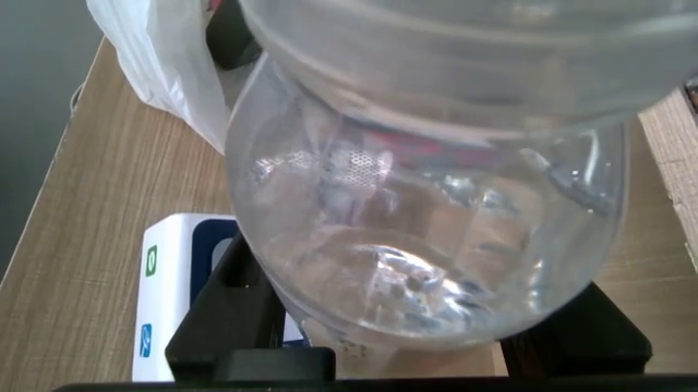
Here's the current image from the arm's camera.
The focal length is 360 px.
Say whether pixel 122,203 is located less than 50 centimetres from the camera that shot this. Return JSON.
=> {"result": true}
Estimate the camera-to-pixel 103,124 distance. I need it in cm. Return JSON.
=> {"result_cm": 26.8}
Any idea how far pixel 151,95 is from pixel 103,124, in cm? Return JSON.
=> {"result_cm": 4.1}
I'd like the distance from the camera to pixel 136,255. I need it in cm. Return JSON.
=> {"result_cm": 25.2}
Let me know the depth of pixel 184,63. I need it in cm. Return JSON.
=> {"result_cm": 26.5}
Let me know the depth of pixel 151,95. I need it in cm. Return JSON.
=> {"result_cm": 28.1}
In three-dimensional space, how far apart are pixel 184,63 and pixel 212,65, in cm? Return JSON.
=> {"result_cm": 4.1}
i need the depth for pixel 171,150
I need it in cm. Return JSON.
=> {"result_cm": 29.1}
